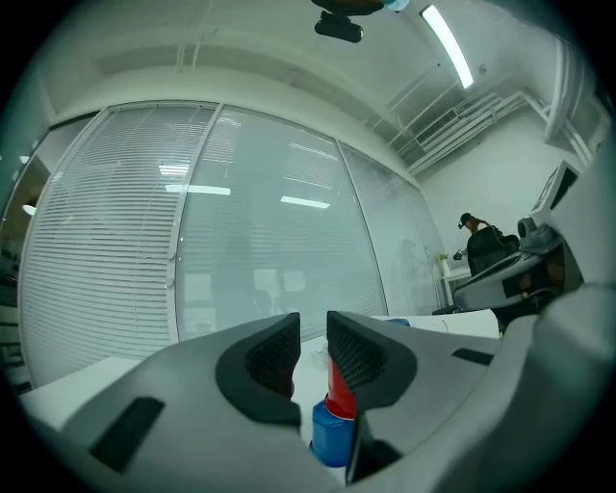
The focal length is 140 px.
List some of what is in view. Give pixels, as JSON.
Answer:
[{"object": "blue cup", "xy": [332, 437]}]

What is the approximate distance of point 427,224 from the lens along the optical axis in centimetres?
192.9

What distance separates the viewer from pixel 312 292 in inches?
25.62

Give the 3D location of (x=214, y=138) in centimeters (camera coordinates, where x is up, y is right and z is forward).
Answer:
(62.7, -57.8, 67.7)

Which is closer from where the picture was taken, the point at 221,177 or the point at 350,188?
the point at 221,177

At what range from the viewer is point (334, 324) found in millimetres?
91

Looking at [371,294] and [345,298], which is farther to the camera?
[371,294]

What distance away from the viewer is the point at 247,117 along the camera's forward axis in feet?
2.87

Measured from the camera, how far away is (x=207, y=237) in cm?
51.4

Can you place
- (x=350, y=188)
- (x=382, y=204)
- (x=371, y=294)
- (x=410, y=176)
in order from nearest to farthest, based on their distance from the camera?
(x=371, y=294), (x=350, y=188), (x=382, y=204), (x=410, y=176)

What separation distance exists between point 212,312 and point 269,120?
4.505 feet

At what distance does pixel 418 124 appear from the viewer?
2.01m

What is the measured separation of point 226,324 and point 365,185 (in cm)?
144.3

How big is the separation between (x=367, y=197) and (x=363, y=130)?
5.825 ft

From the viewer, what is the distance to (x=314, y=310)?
62.2cm

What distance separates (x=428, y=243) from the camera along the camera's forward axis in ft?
5.46

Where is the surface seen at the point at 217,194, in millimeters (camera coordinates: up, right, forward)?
(215, -426, 589)

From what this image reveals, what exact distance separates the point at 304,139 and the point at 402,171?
213.6cm
